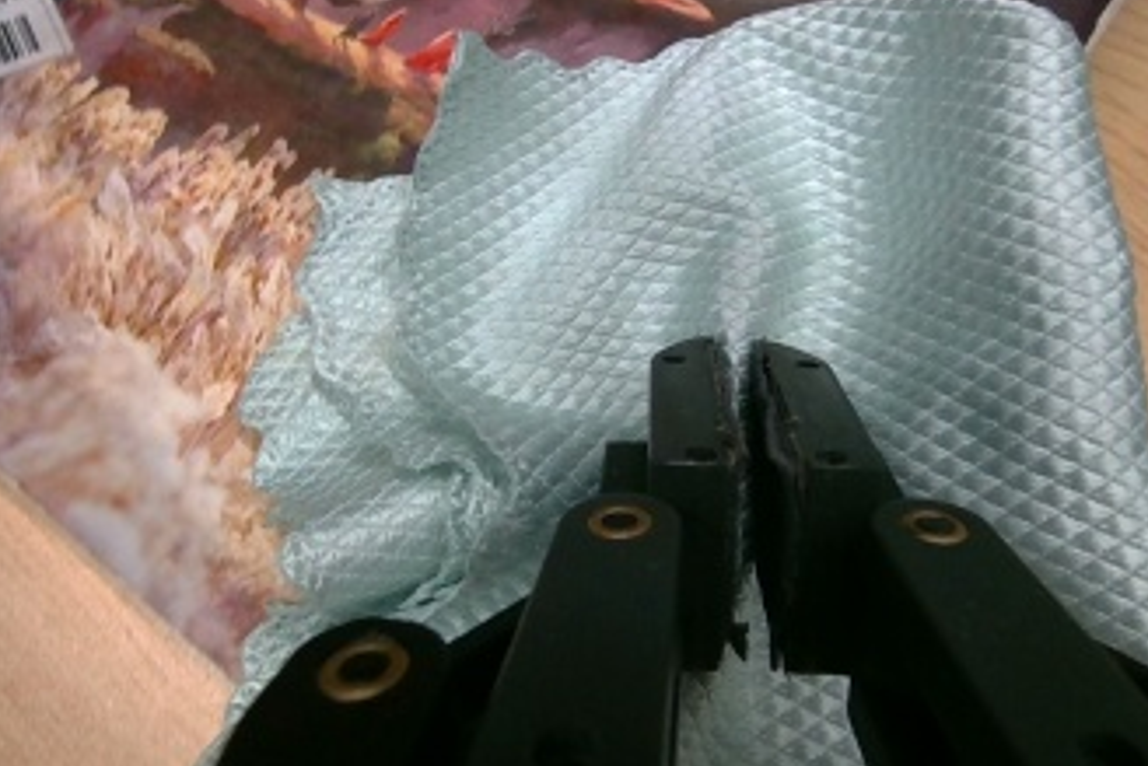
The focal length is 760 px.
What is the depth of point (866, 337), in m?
0.100
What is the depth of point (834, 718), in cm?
8.2
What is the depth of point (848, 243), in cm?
10.4
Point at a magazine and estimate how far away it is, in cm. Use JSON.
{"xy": [89, 295], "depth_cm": 12.1}
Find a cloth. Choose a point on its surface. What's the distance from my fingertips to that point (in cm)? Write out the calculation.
Where the fingertips would meet: at (730, 439), depth ≈ 11.2 cm
Cloth: at (876, 173), depth ≈ 10.4 cm
Ahead = object depth - fingertip depth = 10.4 - 11.2 = -0.8 cm
Right of the fingertips ≈ 2.0 cm
Down from the fingertips ≈ -3.7 cm
Total distance = √(ahead² + right² + down²) = √((-0.8)² + 2.0² + (-3.7)²) = 4.3 cm
